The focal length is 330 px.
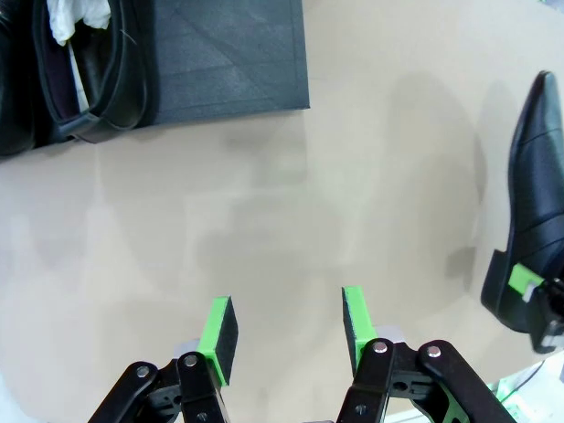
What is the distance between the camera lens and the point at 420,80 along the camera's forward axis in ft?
1.111

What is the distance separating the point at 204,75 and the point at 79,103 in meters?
0.106

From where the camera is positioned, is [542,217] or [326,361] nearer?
[542,217]

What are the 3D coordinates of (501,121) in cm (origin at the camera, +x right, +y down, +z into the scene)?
(28.2, -11.8, 35.1)

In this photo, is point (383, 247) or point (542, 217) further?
point (383, 247)

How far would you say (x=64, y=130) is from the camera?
0.562ft

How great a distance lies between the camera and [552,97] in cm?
23.8

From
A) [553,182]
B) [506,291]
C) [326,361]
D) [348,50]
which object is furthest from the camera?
[326,361]

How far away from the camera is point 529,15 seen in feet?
1.117

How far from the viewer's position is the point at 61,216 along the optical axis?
1.054 feet

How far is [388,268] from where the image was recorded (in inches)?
14.04

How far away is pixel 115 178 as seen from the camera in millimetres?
323

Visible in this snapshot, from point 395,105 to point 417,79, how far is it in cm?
4.6

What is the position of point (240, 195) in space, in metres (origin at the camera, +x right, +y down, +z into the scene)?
(-0.042, -0.017, 0.336)

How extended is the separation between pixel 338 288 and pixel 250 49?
0.841ft

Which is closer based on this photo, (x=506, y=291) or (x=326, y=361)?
(x=506, y=291)

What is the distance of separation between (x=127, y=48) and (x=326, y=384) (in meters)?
0.397

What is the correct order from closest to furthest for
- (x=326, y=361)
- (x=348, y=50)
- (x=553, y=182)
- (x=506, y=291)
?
(x=553, y=182) → (x=506, y=291) → (x=348, y=50) → (x=326, y=361)

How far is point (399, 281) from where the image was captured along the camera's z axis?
1.178 feet

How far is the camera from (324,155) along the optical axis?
33.9cm

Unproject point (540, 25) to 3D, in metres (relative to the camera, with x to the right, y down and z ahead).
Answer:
(0.405, -0.297, 0.343)

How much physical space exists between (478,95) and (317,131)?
0.217 metres

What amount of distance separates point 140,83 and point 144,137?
110 millimetres
